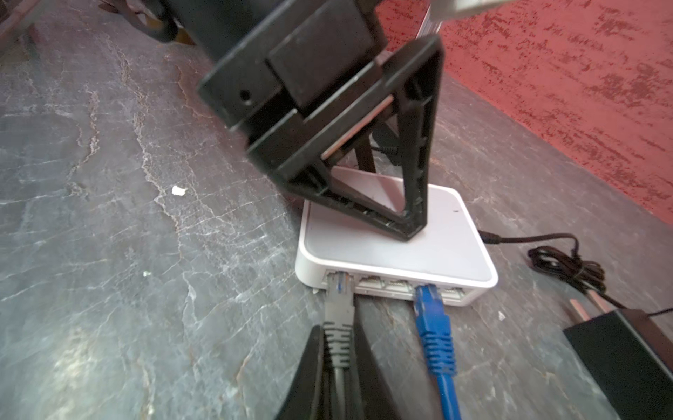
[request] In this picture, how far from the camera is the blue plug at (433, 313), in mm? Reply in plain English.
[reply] Measured from the camera, the blue plug at (433, 313) is 111 mm away.
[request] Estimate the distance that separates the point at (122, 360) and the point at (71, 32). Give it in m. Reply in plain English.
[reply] Measured in 3D, the distance from the point at (122, 360) to the point at (71, 32) is 0.31 m.
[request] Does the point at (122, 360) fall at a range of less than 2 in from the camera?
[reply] No
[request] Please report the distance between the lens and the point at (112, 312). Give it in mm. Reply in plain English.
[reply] Seen from the camera, the point at (112, 312) lies at a depth of 98 mm.
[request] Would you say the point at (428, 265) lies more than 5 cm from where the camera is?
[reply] Yes
